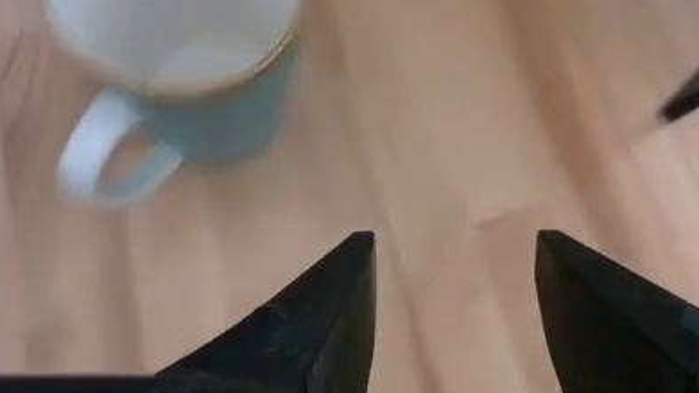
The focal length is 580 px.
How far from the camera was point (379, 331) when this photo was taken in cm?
31.1

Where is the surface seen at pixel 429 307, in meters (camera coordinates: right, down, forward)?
(0.044, 0.060, 0.316)

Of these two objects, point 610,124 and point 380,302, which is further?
point 610,124

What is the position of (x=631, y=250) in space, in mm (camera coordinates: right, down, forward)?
(171, 33, 338)

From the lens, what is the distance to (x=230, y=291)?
30.8 centimetres

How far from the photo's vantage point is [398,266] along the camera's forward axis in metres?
0.320

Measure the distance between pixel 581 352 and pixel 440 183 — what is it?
0.829 feet

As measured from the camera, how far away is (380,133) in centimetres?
33.9

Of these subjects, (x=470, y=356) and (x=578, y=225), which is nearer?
(x=470, y=356)

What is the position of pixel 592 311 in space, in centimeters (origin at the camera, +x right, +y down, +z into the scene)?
(3.4, 1.6, 8.0)

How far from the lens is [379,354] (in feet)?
1.008

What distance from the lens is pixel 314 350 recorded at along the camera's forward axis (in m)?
0.064

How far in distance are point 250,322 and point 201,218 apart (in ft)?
0.829

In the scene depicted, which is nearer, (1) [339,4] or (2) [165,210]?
(2) [165,210]

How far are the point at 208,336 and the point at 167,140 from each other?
101mm

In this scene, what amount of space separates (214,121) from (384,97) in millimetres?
132

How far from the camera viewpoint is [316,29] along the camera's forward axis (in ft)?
1.155

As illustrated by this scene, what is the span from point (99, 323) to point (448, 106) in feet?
0.723

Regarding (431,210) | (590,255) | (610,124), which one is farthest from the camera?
(610,124)

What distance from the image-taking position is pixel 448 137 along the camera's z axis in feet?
1.127

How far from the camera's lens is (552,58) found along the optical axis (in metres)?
0.365

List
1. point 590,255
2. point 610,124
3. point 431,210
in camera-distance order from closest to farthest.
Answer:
point 590,255
point 431,210
point 610,124

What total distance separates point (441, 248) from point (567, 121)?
11.9 cm
